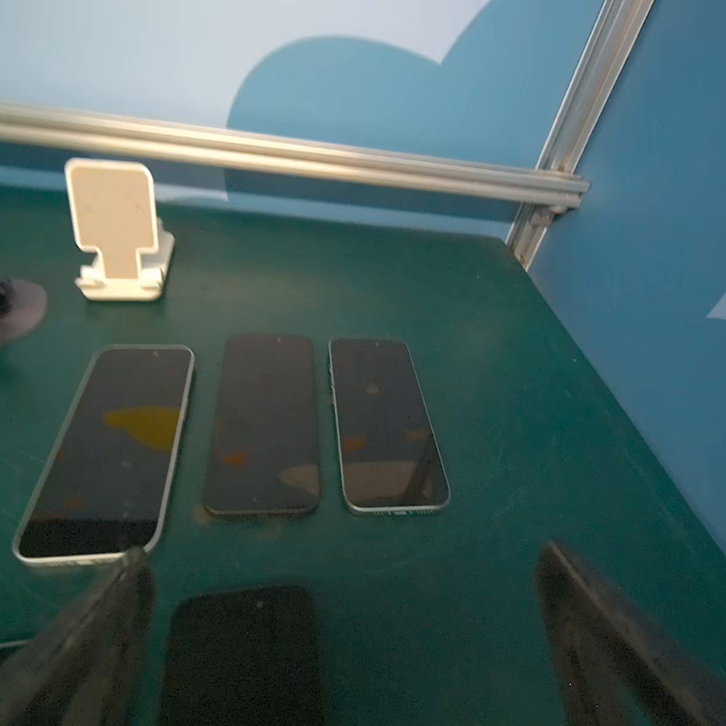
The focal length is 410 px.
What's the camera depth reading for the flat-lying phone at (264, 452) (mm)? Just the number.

270

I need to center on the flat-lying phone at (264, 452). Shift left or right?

left

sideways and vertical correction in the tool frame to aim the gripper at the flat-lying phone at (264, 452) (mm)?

left 46, down 99

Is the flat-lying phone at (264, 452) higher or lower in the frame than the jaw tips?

higher

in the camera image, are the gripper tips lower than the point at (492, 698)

no

